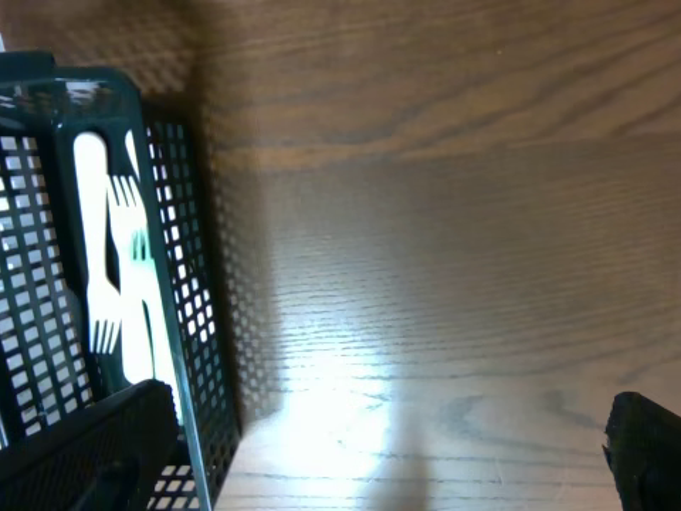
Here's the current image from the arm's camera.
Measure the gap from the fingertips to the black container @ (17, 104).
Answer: 295 millimetres
